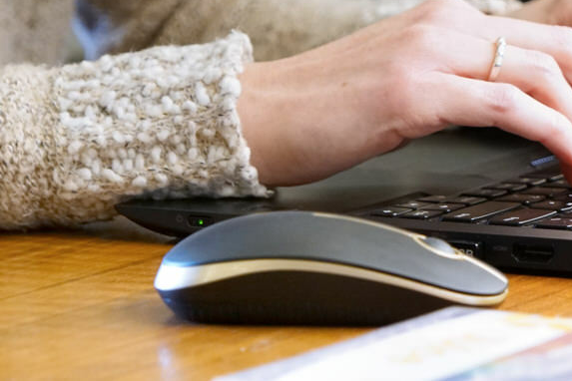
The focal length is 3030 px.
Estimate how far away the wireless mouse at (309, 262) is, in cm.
94.3
